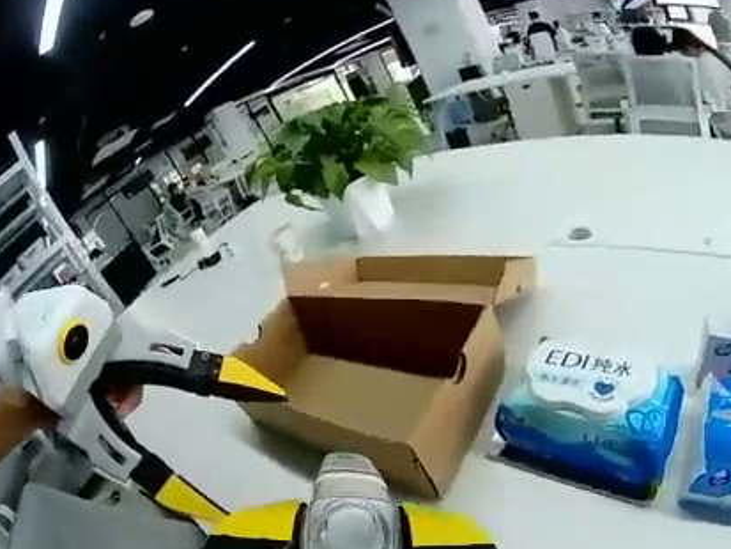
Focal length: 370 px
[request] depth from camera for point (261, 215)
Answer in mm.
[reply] 1586 millimeters
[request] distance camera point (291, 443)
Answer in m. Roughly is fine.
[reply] 0.39 meters
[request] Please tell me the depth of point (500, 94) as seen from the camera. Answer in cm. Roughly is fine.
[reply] 393 centimeters
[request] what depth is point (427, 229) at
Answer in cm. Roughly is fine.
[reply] 73 centimeters
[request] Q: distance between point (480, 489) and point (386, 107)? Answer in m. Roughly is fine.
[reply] 0.69 meters
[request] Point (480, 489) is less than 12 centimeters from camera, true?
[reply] no
